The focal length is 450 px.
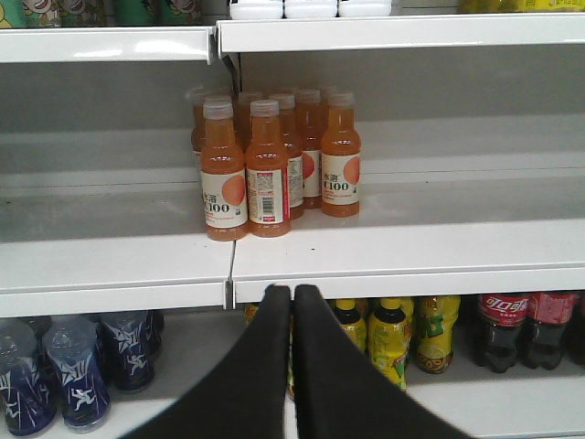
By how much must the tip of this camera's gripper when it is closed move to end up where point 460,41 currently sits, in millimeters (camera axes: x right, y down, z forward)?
(172, -197, 340)

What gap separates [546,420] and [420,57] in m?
0.64

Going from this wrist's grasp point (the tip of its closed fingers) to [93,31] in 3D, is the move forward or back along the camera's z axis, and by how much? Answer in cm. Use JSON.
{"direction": "forward", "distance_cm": 32.5}

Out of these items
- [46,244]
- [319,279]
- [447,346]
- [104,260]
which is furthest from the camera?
[447,346]

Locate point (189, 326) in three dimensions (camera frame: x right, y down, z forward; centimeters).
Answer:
(-21.1, 25.3, 95.3)

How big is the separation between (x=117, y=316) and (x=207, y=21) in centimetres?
50.0

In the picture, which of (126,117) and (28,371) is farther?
(126,117)

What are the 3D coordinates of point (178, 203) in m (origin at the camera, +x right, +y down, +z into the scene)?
(-0.199, -0.005, 0.807)

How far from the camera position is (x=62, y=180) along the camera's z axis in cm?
85.7

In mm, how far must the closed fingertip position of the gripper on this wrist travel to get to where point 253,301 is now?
464

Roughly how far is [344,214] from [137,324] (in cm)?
39.2

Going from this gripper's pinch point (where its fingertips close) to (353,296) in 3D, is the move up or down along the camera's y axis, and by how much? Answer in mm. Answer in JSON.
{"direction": "down", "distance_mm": 86}

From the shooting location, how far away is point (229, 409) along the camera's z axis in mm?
65

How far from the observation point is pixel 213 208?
2.132 feet

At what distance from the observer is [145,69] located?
791 millimetres

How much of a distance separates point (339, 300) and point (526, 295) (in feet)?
1.10

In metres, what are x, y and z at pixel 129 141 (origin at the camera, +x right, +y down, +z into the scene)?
(-0.297, -0.120, 0.840)

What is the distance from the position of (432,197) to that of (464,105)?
19.0cm

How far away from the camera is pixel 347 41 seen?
0.46 m

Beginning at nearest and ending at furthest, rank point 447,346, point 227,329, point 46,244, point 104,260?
point 104,260
point 46,244
point 447,346
point 227,329

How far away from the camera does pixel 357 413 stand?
6.4 centimetres

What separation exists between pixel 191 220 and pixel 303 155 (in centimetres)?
21.1

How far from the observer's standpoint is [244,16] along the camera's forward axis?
0.53m

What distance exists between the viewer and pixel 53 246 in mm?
661

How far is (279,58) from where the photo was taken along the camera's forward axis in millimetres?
803

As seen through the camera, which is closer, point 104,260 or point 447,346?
point 104,260

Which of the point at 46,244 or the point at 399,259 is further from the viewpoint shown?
the point at 46,244
